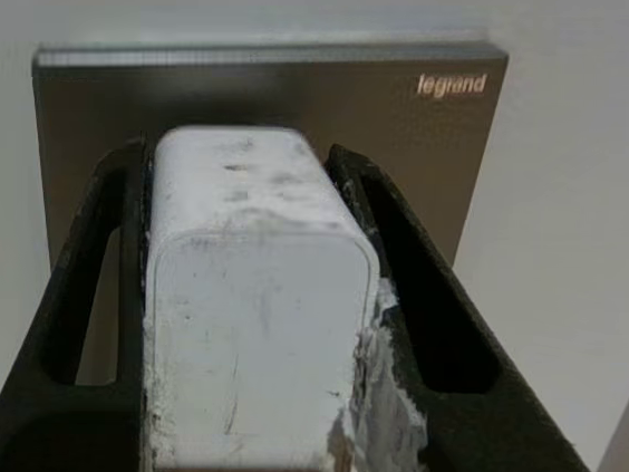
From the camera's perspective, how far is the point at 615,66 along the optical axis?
0.15m

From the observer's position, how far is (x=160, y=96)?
0.13 metres

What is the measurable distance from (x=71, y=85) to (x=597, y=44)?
0.10m

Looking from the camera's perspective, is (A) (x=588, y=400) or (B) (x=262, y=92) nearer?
(B) (x=262, y=92)

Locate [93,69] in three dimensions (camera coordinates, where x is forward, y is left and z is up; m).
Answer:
(0.124, 0.039, 0.029)

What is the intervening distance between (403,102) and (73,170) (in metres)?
0.06

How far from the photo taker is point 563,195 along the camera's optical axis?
6.67 inches

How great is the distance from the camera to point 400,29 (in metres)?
0.14

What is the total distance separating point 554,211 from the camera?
171 millimetres

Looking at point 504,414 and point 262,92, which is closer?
point 504,414

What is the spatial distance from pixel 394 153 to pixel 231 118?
0.03m

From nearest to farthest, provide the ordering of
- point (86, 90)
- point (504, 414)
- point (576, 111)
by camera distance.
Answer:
point (504, 414), point (86, 90), point (576, 111)

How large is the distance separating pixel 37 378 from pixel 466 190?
4.02 inches

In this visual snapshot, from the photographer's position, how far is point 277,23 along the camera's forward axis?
13.4 centimetres

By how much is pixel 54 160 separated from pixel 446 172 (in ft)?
0.25

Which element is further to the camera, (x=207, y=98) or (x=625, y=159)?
(x=625, y=159)

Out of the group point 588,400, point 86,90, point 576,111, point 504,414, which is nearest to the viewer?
point 504,414

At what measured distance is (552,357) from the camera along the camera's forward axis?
0.20 meters

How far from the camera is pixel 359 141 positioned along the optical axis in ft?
0.47

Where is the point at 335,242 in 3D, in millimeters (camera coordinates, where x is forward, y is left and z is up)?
(94, -2, -1)

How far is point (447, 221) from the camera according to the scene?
0.525 feet

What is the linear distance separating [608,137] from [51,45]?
0.371ft

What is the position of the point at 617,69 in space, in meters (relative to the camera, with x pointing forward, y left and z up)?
(0.155, -0.057, 0.032)
